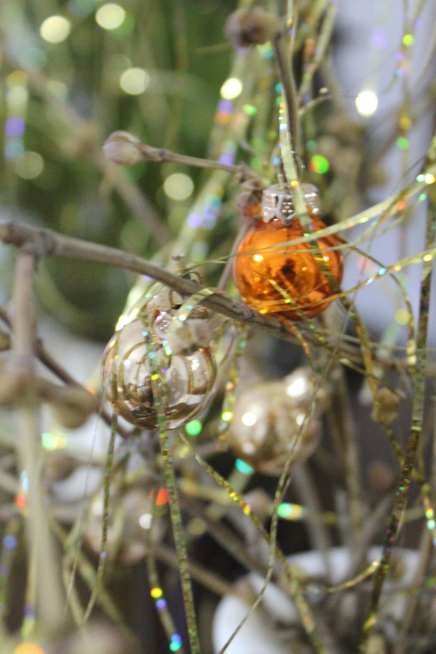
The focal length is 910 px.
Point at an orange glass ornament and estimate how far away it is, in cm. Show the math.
Location: (287, 262)
Edge pixels: (283, 189), (287, 321)
Apparent size = √((287 − 283)² + (321 − 189)²) = 132 px
Actual size ≈ 2.8 cm
Depth = focal length × actual size ÷ apparent size = 910 × 2.8 ÷ 132 = 19.3 cm
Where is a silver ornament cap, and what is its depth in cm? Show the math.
Location: (285, 202)
Edge pixels: (262, 207), (319, 197)
Apparent size = √((319 − 262)² + (207 − 197)²) = 58 px
Actual size ≈ 1.2 cm
Depth = focal length × actual size ÷ apparent size = 910 × 1.2 ÷ 58 = 18.8 cm
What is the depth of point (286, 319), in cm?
20.4
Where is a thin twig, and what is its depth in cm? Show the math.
Location: (33, 452)
Edge pixels: (18, 254), (49, 628)
Apparent size = √((49 − 18)² + (628 − 254)²) = 375 px
Actual size ≈ 6.6 cm
Depth = focal length × actual size ÷ apparent size = 910 × 6.6 ÷ 375 = 16.0 cm
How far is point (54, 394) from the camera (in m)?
0.18
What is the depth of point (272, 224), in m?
0.20
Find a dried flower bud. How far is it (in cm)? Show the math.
Location: (250, 26)
Edge pixels: (224, 31), (279, 23)
Apparent size = √((279 − 224)² + (31 − 23)²) = 56 px
Actual size ≈ 1.2 cm
Depth = focal length × actual size ÷ apparent size = 910 × 1.2 ÷ 56 = 19.5 cm
